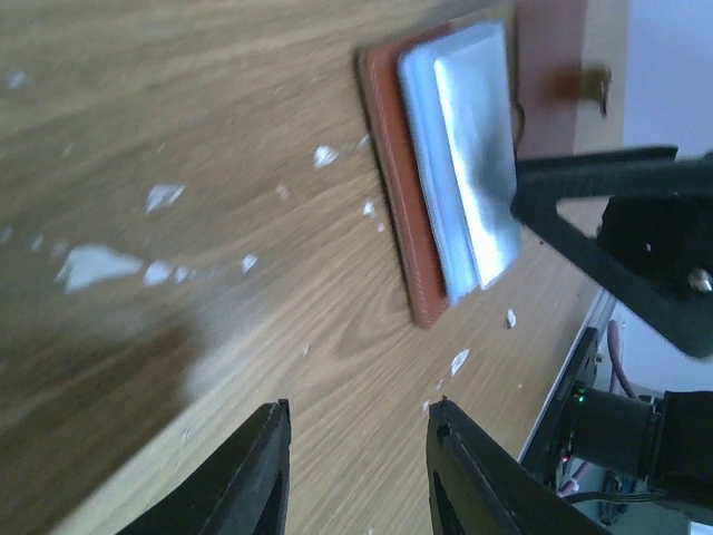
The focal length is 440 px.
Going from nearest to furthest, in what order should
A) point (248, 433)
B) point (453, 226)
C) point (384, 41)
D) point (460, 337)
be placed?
1. point (248, 433)
2. point (384, 41)
3. point (453, 226)
4. point (460, 337)

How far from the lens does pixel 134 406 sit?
9.1 cm

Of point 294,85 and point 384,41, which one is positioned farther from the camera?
point 384,41

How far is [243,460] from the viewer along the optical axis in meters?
0.068

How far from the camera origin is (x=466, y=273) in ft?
0.567

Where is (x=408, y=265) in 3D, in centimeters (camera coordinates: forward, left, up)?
(16.0, -2.0, 0.2)

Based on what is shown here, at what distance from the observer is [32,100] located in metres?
0.071

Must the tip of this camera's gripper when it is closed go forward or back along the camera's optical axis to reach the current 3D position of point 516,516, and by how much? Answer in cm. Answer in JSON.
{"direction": "back", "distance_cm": 4.3}

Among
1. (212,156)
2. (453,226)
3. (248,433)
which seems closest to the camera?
(248,433)

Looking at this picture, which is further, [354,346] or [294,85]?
[354,346]

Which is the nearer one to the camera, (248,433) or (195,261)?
(248,433)

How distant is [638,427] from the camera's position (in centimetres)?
33.6

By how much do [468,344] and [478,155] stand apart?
100mm

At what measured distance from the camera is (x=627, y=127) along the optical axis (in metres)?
0.481

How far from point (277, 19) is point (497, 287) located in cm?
18.0

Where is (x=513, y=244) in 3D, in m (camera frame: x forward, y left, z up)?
(0.187, -0.068, 0.012)

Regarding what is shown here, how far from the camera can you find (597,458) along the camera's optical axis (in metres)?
0.354

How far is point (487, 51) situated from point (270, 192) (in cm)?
10.1

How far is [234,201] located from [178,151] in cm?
1.7

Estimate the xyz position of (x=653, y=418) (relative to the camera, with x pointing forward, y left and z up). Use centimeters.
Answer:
(33.7, -23.3, -11.4)

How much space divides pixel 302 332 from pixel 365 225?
41mm

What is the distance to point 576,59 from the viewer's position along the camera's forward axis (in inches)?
11.83

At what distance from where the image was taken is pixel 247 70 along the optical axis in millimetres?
102

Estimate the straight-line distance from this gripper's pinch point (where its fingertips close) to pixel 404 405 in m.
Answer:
0.087

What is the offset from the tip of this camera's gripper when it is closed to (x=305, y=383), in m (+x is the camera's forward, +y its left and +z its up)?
(0.036, 0.015, 0.001)

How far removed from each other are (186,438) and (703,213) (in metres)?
0.169

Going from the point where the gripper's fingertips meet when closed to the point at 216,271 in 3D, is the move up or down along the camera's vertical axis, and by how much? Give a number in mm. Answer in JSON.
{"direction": "up", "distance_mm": 34}
